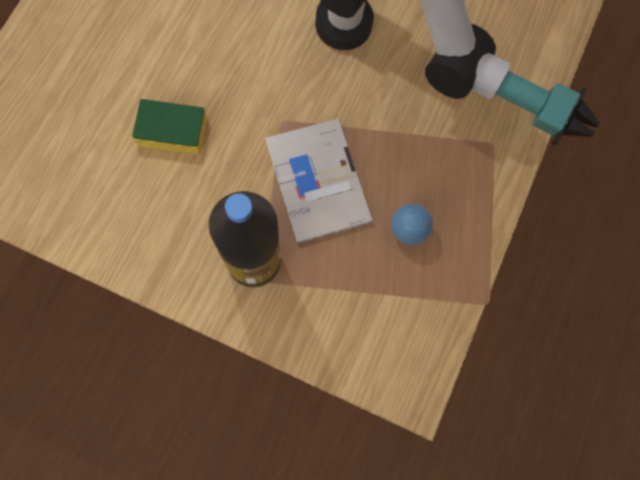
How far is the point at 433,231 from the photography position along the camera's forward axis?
1.04 metres

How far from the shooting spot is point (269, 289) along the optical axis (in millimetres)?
1003

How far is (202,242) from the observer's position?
3.334 ft

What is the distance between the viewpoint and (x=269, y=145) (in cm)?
104.7

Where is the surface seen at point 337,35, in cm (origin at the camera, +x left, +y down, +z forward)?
(-3.0, -35.6, 107.8)

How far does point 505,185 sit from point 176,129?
0.56 meters

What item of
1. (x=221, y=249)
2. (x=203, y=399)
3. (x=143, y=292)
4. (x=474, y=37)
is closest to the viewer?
(x=221, y=249)

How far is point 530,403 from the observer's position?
5.274 feet

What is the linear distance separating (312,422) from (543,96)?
3.261 ft

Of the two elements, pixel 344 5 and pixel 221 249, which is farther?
pixel 344 5

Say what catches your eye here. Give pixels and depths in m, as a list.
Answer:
- book (318, 180): 1.036 m
- sponge (170, 126): 1.019 m

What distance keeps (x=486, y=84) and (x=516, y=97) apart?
0.05m

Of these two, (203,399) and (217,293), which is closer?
(217,293)

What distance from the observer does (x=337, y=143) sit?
105.3 cm

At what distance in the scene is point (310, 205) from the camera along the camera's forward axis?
1025 millimetres

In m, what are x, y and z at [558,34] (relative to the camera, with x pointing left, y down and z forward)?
(-0.439, -0.378, 1.139)

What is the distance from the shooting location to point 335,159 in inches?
41.19

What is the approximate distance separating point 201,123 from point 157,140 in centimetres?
7.7
